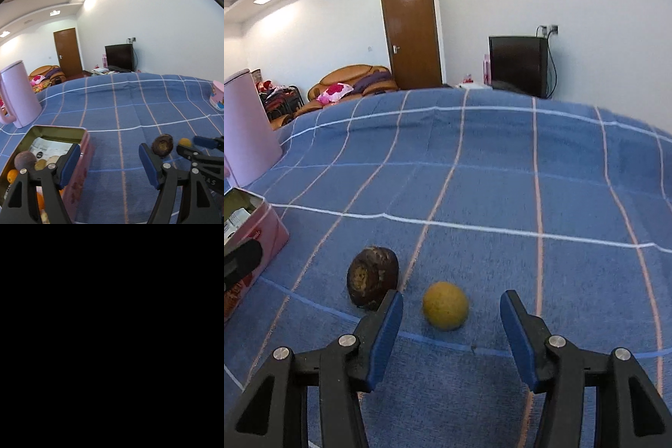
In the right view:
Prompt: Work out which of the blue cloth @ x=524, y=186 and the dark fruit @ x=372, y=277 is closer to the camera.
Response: dark fruit

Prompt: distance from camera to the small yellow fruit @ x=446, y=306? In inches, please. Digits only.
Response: 4.7

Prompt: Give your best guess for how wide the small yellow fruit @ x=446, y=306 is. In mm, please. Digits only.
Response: 26

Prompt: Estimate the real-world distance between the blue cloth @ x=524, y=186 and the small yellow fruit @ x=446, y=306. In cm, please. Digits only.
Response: 14.8

